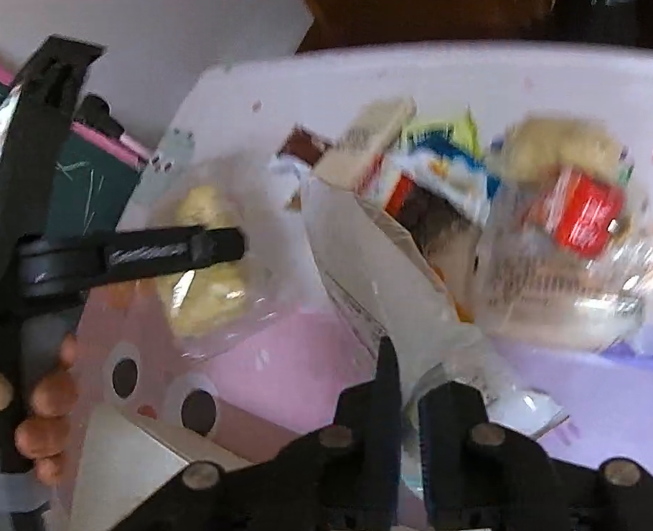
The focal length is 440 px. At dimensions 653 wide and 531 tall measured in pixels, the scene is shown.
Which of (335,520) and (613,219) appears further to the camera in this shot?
(613,219)

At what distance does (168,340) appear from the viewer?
39.1cm

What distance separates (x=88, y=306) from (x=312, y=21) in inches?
59.05

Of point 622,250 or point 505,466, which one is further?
point 622,250

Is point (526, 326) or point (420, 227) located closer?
point (526, 326)

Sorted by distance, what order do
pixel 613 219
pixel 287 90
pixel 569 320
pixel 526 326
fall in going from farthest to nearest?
pixel 287 90
pixel 526 326
pixel 569 320
pixel 613 219

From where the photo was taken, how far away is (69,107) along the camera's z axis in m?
0.135

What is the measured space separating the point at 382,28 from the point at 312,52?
28.4 centimetres

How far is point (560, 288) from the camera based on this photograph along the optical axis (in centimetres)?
21.3

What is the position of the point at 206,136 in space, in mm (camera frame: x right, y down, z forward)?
(-146, -148, 491)

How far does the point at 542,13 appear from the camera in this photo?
3.653ft

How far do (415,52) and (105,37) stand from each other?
0.898 metres

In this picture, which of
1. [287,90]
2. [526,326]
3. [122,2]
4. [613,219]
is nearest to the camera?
[613,219]

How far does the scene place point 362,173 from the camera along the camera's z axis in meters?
0.317

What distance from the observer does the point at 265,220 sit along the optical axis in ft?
1.282

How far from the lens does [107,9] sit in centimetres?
87.3

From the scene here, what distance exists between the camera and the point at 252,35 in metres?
1.317

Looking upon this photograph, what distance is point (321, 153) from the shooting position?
1.225 ft

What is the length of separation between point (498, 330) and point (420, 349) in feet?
0.534

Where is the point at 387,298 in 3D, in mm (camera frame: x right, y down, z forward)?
(18, 10, 129)

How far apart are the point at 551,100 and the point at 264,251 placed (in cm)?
27.4

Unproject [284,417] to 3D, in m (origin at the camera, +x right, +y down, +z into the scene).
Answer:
(-0.033, 0.110, 0.308)

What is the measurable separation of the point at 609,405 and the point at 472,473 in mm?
196
